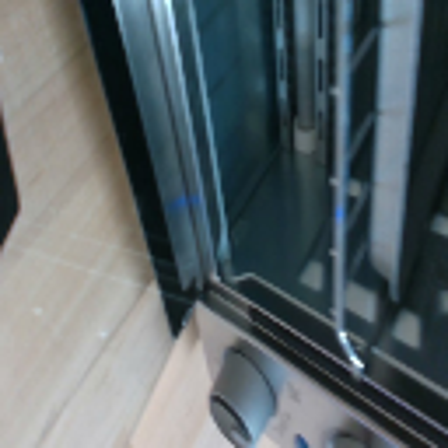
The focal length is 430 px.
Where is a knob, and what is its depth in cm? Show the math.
Pixel: (246, 390)
Edges: (213, 383), (275, 407)
Size in the image = √((275 - 213)² + (407 - 383)²) = 66 px
Actual size ≈ 3.3 cm
Depth = focal length × actual size / size in the image = 430 × 3.3 / 66 = 21.5 cm
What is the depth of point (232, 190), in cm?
23.8
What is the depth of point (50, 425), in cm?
19.3
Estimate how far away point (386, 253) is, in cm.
18.7
